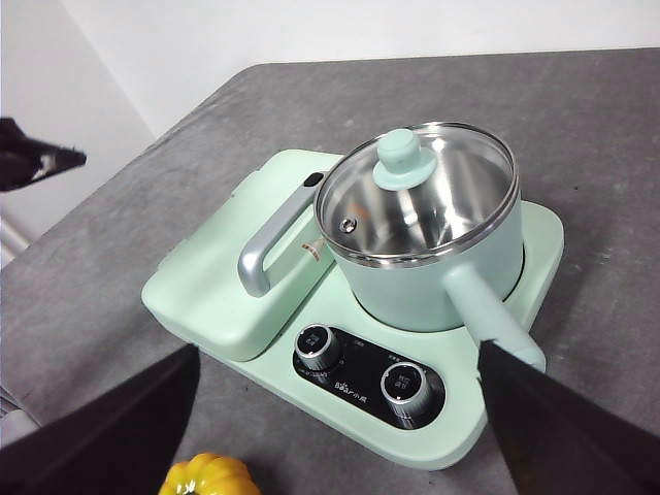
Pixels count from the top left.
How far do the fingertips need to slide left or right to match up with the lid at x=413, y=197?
Best guess: 5.5 cm to the right.
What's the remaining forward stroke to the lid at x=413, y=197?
I'd say 23.1 cm.
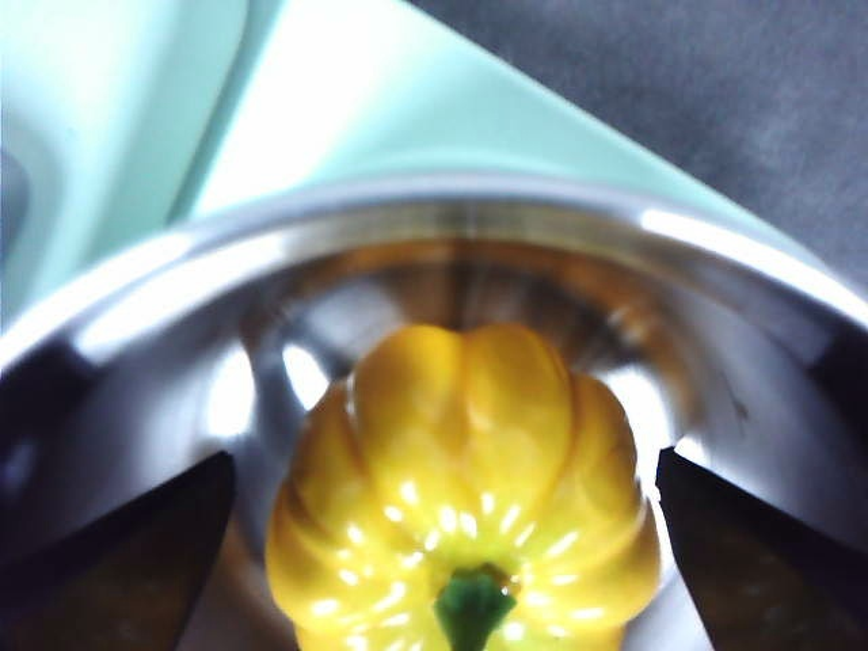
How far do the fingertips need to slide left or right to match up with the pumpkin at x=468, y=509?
Best guess: 0.3 cm to the right.
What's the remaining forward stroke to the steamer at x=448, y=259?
I'd say 5.5 cm.
